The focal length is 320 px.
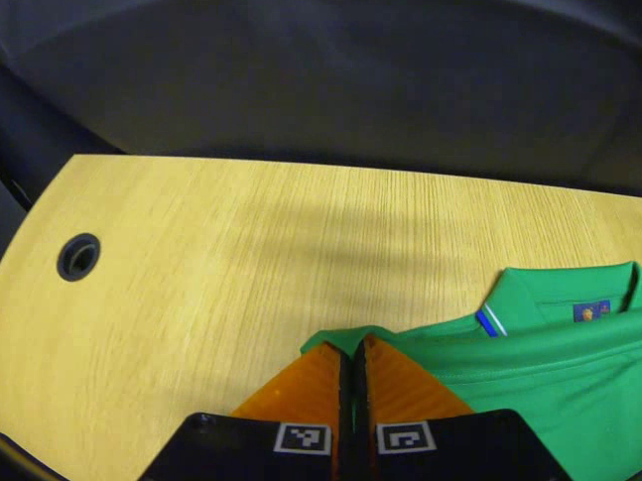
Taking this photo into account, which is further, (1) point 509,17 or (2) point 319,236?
(2) point 319,236

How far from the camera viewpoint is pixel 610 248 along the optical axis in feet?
0.69

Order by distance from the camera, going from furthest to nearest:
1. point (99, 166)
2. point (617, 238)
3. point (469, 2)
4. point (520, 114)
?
1. point (99, 166)
2. point (617, 238)
3. point (520, 114)
4. point (469, 2)

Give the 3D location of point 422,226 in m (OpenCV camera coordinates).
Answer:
(0.089, -0.013, 0.268)

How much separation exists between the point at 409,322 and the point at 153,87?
0.983 feet

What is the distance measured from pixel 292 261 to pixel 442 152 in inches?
6.31

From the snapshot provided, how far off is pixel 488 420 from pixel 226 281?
225 mm

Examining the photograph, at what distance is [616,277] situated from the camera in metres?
0.19

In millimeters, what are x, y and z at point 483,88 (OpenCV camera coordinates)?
(107, -114, 169)

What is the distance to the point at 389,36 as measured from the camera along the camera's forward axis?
0.15 m

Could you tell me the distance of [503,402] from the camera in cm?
16.7

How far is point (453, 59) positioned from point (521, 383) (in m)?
0.26

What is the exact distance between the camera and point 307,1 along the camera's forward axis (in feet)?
0.44

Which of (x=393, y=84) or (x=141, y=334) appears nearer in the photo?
(x=393, y=84)

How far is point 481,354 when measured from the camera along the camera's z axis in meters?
0.19

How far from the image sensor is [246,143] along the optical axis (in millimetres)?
267

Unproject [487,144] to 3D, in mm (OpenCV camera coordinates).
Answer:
(131, -85, 215)

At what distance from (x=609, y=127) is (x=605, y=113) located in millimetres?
18

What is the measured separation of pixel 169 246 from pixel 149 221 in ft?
0.16

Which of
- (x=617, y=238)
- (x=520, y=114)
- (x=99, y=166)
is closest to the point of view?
(x=520, y=114)

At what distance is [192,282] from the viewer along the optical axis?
252 millimetres

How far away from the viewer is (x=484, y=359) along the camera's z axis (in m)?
0.18

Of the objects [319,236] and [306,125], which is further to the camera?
[319,236]
